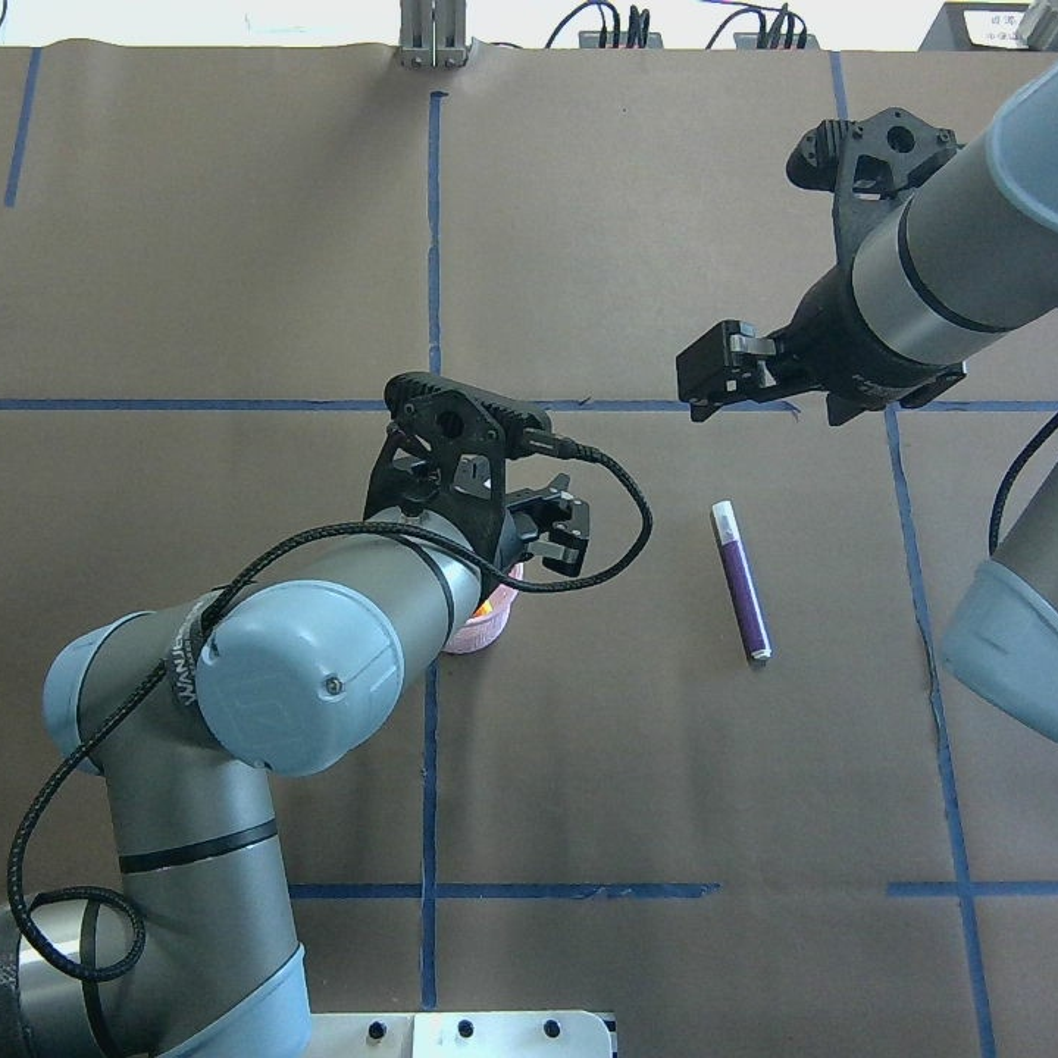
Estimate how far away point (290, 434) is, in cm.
88.7
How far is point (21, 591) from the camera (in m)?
0.831
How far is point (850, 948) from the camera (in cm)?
74.6
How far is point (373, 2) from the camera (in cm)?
119.9
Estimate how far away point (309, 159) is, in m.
0.988
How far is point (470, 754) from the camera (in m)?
0.793
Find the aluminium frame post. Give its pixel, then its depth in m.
(432, 33), 0.992 m
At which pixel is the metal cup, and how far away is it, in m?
(1048, 25), 1.075 m
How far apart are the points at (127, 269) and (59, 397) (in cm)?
13.9
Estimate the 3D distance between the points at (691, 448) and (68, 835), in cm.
58.8
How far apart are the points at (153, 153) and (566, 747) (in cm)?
67.9
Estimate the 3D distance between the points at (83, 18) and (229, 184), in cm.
40.2
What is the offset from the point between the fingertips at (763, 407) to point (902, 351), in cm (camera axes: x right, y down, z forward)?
0.9, -0.4, -18.4
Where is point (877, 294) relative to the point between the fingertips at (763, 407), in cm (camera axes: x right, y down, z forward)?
-0.7, -2.8, -19.5
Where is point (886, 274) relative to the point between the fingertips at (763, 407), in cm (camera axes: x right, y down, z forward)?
-0.7, -3.4, -20.5
